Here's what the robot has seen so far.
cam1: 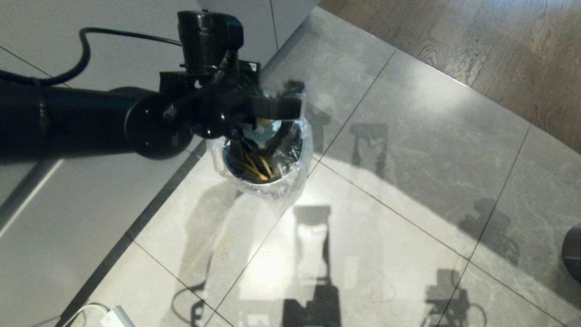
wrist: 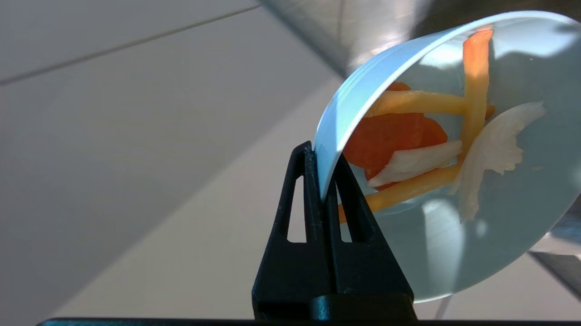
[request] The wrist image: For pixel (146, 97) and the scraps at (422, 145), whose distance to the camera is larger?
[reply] pixel (146, 97)
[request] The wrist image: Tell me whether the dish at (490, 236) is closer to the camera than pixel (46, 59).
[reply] yes
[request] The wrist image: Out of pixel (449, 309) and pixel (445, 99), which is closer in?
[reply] pixel (445, 99)
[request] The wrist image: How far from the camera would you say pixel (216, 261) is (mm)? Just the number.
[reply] 286
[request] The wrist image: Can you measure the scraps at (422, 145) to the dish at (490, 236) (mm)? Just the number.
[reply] 69
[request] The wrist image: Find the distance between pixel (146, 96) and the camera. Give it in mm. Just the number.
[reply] 358
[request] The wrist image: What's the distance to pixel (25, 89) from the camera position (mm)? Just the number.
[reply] 313
